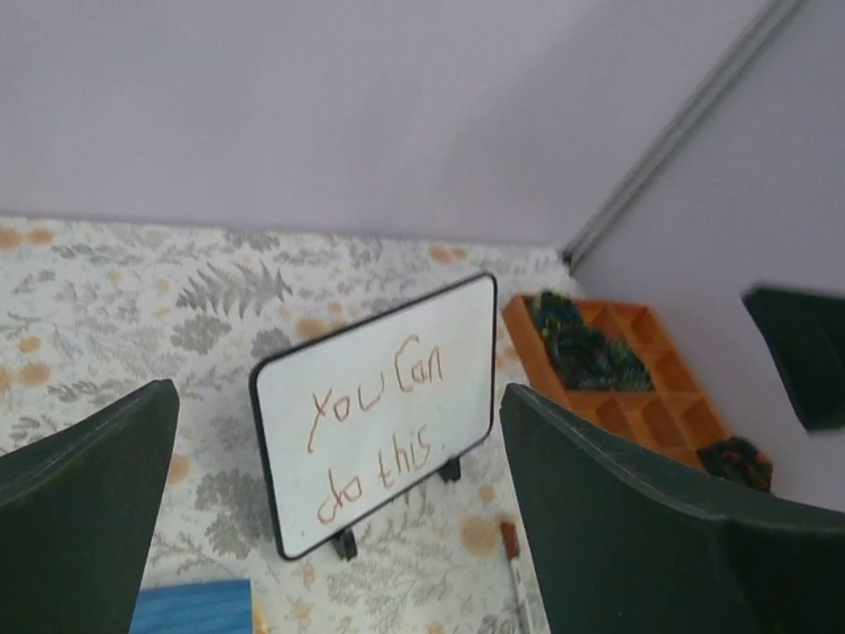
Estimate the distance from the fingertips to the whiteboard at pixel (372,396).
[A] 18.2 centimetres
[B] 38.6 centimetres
B
